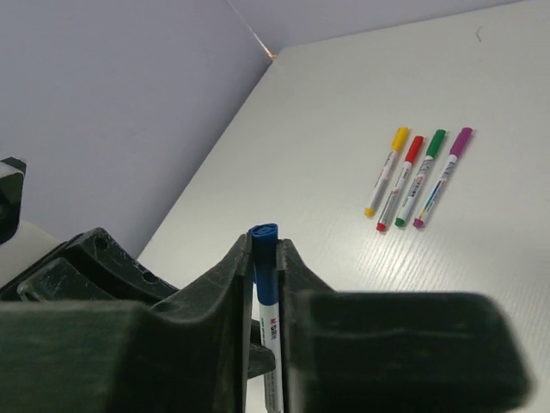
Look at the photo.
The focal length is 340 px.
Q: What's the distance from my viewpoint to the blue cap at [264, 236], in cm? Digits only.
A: 14.2
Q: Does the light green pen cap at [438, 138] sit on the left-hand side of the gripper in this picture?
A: Nope.
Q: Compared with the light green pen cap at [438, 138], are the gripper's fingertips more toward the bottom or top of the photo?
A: Bottom.
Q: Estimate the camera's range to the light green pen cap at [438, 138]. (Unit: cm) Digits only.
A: 42.7
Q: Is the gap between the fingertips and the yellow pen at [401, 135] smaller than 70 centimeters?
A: Yep.
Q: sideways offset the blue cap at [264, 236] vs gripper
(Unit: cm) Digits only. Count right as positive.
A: -0.4
